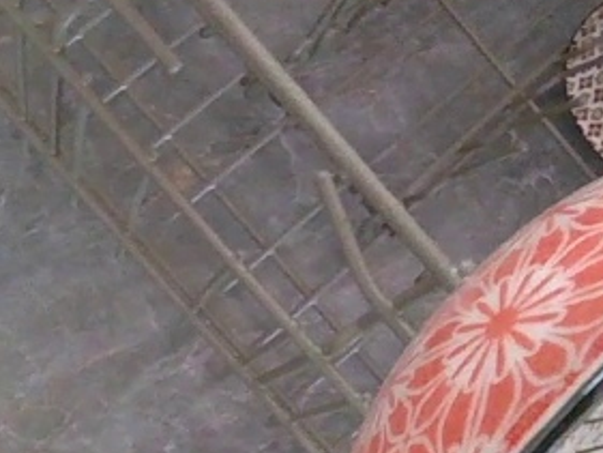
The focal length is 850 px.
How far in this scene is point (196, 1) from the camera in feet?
0.61

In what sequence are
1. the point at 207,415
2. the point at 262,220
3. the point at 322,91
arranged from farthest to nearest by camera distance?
the point at 322,91
the point at 262,220
the point at 207,415

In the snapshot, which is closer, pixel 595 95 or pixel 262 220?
pixel 262 220

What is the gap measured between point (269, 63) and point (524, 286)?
115mm

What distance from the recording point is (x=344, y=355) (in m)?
0.41

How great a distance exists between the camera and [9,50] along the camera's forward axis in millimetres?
425

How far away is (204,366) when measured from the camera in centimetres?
40.3

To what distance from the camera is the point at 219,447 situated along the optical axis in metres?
0.39

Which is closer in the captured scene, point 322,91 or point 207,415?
point 207,415

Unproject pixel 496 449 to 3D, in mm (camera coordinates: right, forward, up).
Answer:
(16, 66, -18)

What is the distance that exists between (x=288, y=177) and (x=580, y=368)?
382mm

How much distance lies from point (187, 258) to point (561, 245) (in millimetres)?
344

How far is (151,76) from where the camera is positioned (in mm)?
441

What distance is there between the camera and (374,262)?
0.44m

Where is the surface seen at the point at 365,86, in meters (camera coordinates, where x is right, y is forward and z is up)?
(0.036, 0.472, 0.076)

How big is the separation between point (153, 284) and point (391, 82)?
17.6 centimetres

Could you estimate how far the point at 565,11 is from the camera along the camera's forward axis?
0.53 m

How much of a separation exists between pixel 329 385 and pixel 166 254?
0.10m

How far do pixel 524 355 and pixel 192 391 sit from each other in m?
0.34

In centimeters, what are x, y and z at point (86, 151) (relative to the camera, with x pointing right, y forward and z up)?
(-10.3, 41.8, 3.5)

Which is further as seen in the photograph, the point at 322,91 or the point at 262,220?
the point at 322,91

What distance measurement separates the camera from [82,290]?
1.309ft

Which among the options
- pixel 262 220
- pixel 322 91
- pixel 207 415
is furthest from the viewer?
pixel 322 91
